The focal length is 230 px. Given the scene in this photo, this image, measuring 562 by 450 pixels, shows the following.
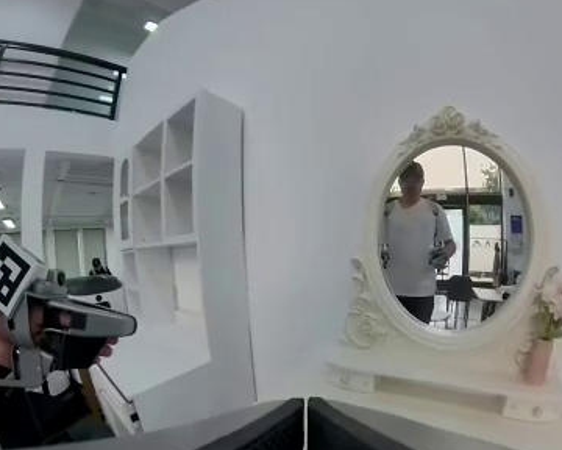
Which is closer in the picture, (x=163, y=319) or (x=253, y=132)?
(x=253, y=132)

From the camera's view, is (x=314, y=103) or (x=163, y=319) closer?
(x=314, y=103)

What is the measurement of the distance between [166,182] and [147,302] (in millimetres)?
768

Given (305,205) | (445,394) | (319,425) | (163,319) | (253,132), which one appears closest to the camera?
(319,425)

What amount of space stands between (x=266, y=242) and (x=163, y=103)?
5.202 feet

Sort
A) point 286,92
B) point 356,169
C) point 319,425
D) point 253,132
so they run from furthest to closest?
1. point 253,132
2. point 286,92
3. point 356,169
4. point 319,425

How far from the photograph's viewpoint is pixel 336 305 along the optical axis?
797 mm

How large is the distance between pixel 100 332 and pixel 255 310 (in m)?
0.89

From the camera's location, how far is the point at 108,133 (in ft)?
8.64

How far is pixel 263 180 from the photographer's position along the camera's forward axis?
107.0 cm

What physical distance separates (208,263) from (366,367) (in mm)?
710

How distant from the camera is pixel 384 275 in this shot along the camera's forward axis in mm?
692

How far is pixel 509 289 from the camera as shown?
1.568 feet

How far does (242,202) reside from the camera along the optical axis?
1144 mm

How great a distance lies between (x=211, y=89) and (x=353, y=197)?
45.25 inches

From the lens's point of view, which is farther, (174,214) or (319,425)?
(174,214)

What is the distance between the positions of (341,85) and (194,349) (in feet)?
4.17

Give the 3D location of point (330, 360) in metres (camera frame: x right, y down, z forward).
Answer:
(0.152, 0.422, 0.650)

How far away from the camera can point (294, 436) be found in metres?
0.07

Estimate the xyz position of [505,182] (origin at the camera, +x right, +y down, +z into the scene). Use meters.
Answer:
(0.621, -0.164, 0.522)

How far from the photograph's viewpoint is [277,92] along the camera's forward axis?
1.06 metres

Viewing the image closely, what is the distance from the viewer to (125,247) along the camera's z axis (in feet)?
4.77

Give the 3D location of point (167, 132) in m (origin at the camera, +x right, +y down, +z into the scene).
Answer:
(-0.572, -0.489, 1.188)
